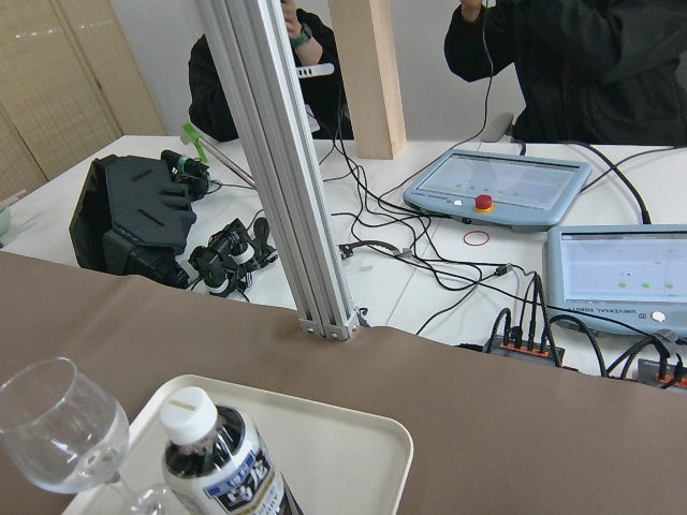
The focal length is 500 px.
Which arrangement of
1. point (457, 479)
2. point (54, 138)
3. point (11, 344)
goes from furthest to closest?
1. point (54, 138)
2. point (11, 344)
3. point (457, 479)

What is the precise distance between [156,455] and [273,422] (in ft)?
0.415

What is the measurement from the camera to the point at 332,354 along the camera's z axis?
57.8 cm

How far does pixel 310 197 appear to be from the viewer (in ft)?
1.556

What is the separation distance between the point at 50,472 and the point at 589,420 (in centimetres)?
44.7

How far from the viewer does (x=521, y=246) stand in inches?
32.76

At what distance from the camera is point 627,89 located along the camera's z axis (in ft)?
3.870

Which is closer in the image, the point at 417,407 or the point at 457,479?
the point at 457,479

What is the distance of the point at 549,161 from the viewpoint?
0.966 meters

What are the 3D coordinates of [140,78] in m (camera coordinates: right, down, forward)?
(-1.038, -0.899, 2.516)

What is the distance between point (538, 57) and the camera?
125.1 cm

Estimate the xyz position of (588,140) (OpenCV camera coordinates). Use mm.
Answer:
(608, -289, 1236)

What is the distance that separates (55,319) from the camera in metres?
0.744

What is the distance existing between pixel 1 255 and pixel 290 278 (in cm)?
70.0

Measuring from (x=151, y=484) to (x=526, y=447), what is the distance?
0.364 metres

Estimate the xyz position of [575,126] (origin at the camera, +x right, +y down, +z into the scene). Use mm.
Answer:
(578, -325, 1242)

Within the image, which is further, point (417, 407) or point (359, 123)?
point (359, 123)

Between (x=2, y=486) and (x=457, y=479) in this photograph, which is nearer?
(x=457, y=479)

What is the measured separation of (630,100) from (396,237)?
73.3 centimetres

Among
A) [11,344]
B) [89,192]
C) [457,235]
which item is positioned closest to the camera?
[11,344]

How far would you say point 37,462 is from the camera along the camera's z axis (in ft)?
1.121

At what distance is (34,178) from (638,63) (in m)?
2.119

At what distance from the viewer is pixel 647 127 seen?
3.973 ft
